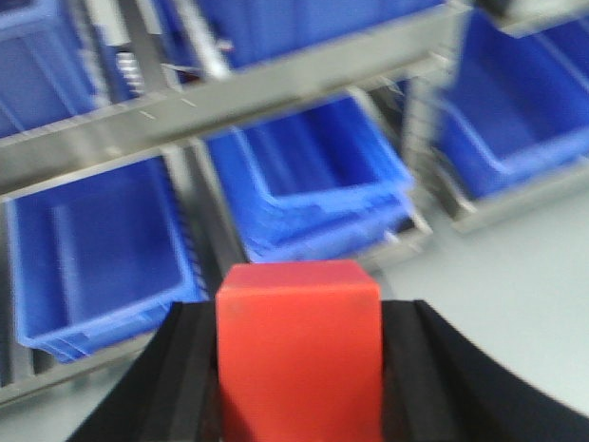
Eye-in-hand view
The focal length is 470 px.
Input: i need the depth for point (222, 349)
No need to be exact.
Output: The depth is 10 centimetres.
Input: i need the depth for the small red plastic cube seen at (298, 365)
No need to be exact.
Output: The depth is 10 centimetres.
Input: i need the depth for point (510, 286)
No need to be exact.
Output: The depth is 119 centimetres.
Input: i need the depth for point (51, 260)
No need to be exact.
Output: The depth is 107 centimetres.
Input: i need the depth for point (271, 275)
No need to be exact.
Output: The depth is 11 centimetres.
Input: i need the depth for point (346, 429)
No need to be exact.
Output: The depth is 11 centimetres.
